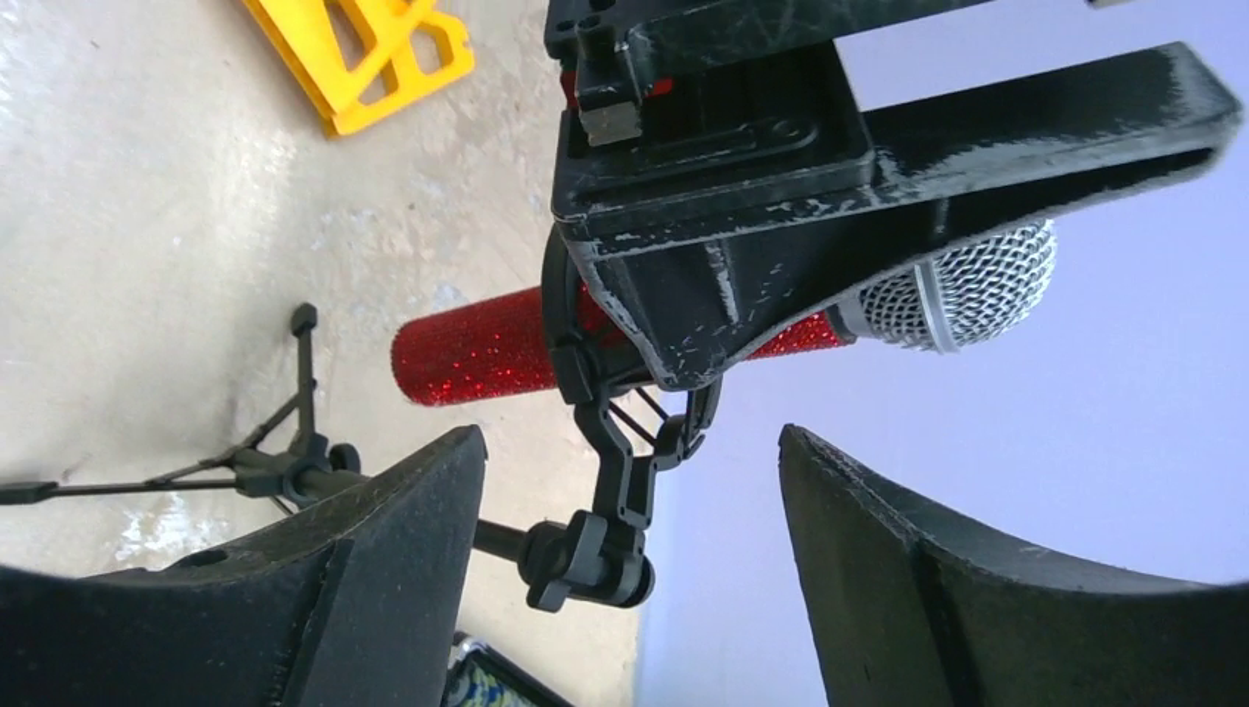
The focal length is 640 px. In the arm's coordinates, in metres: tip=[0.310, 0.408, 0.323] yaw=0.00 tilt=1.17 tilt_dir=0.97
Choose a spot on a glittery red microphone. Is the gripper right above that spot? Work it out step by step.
Glittery red microphone: pixel (470, 354)
Where the gripper would land: (161, 431)
Offset right in the picture ≈ 0.039 m
Offset up in the picture ≈ 0.034 m
Picture right, in the arm's axes = (cos(yaw), sin(yaw)) = (cos(0.00), sin(0.00)) = (1.000, 0.000)
Picture up, in the arm's axes = (-sin(yaw), cos(yaw)) = (0.000, 1.000)
Move = offset right × picture right + offset up × picture up = 0.039 × (1.000, 0.000) + 0.034 × (0.000, 1.000) = (0.039, 0.034) m
Goal = tip + move = (0.310, 0.408) + (0.039, 0.034) = (0.349, 0.442) m
Length of the move = √(0.039² + 0.034²) = 0.052 m
Lined up (within 0.02 m)? 0.052 ≥ 0.02, so no
